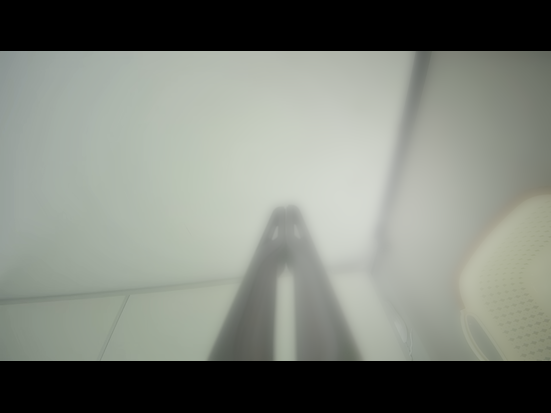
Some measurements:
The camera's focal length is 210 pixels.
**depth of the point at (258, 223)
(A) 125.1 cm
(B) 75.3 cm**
B

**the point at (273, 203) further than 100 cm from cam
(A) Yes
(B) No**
B

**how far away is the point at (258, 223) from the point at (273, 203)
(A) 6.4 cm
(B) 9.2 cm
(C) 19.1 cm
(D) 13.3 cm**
B

